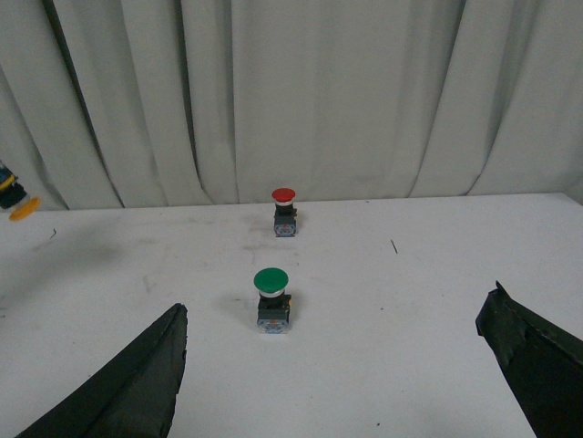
Compared with the fingertips, the yellow button at [20, 212] sits off to the side by 32.1cm to the left.
To bring the tool in line with the green button at [271, 296], nudge it left.
The approach-axis offset between the TCP and the green button at [271, 296] is 22.5cm.
From the viewpoint of this photo, the yellow button at [20, 212] is 41.2cm away.
